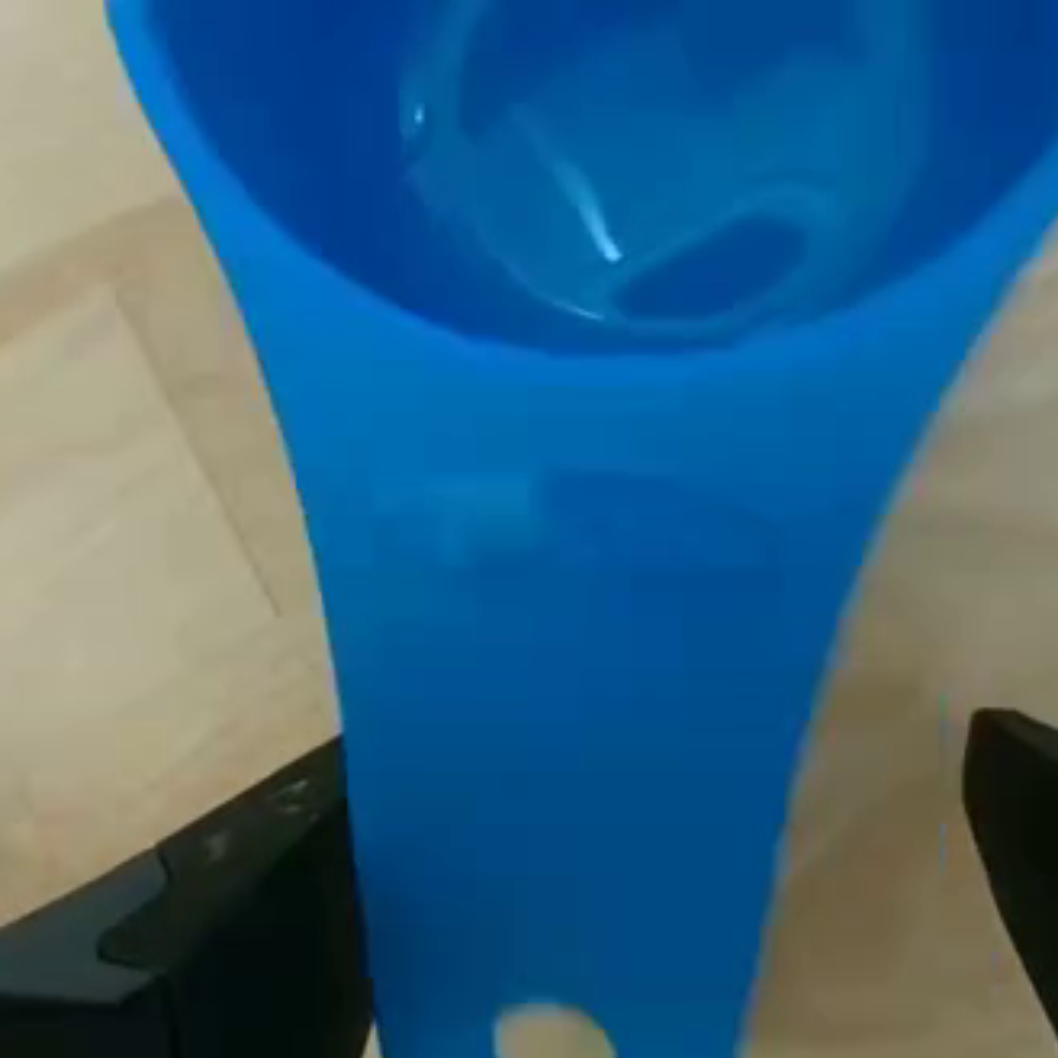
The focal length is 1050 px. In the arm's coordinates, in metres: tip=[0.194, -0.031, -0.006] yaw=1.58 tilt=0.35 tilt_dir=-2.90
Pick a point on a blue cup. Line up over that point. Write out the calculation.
Blue cup: at (625, 236)
Going straight down, the gripper lands at: (683, 770)
Error right in the image: about -0.005 m
Error up in the image: about 0.058 m
Image right, in the arm's axes = (cos(yaw), sin(yaw)) = (cos(1.58), sin(1.58)) = (-0.009, 1.000)
Image up, in the arm's axes = (-sin(yaw), cos(yaw)) = (-1.000, -0.009)
Move = error right * image right + error up * image up = -0.005 * (-0.009, 1.000) + 0.058 * (-1.000, -0.009) = (-0.058, -0.006) m
Goal = tip + move = (0.194, -0.031) + (-0.058, -0.006) = (0.136, -0.037) m
Length of the move = sqrt((-0.058)^2 + (-0.006)^2) = 0.058 m
Lined up before the move (within 0.02 m)? 0.058 >= 0.02, so no
